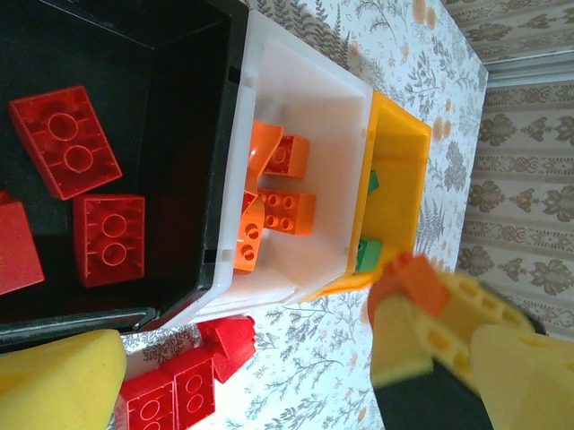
Input: After spinning the image a half circle, would the yellow-orange bin at (397,138) lie right or left of centre?
Output: left
Input: If image x increased to the left instead, would the x of the red lego at (58,129) minus the x of the orange brick at (290,210) be negative or positive?
Output: positive
Input: If the red lego at (58,129) had been mistakenly moved to exactly where the orange brick at (290,210) is, which way would it need to go back in the image, right or left?
Output: left
